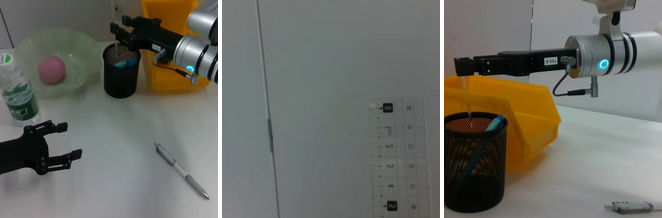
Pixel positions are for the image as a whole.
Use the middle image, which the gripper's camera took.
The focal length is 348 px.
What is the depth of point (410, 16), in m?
0.304
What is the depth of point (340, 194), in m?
0.394
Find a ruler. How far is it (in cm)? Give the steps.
Pixel: (398, 165)
Endpoints: (369, 166), (428, 166)
Apparent size = 428 - 369 = 59 px
Real size ~ 5.9 cm
Depth = focal length * real size / apparent size = 348 * 5.9 / 59 = 34.8 cm
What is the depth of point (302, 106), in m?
0.413
